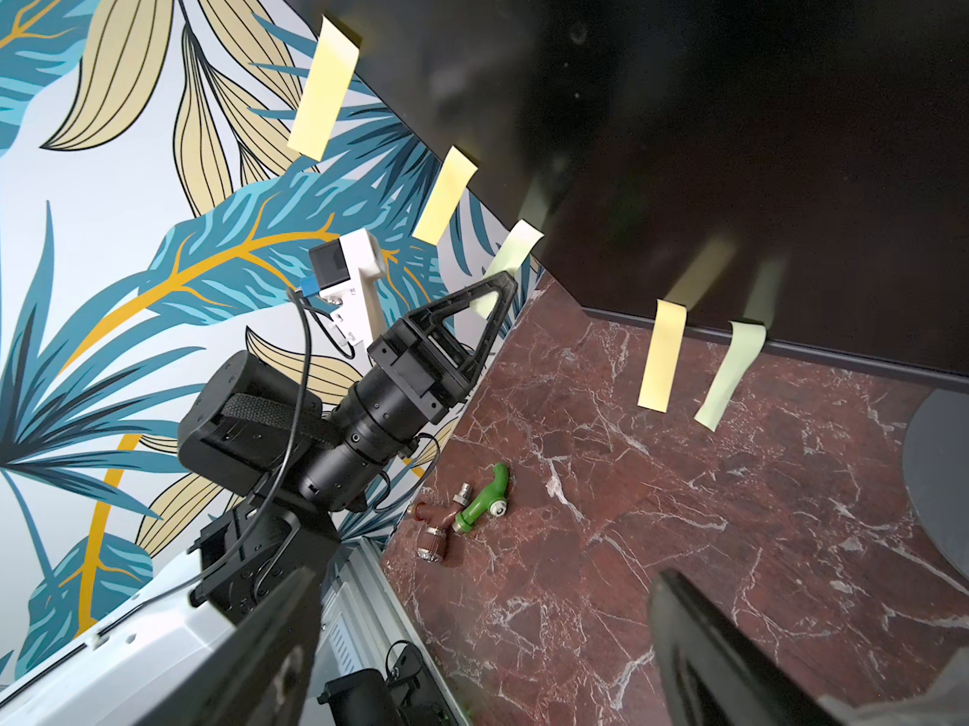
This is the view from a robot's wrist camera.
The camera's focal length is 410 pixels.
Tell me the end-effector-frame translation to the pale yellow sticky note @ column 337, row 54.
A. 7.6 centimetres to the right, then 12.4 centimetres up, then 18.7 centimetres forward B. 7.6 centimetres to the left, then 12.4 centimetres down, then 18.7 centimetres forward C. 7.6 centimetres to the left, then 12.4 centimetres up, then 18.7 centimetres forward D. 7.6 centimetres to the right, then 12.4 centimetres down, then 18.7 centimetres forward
C. 7.6 centimetres to the left, then 12.4 centimetres up, then 18.7 centimetres forward
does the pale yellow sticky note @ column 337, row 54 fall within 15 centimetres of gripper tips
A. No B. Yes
A. No
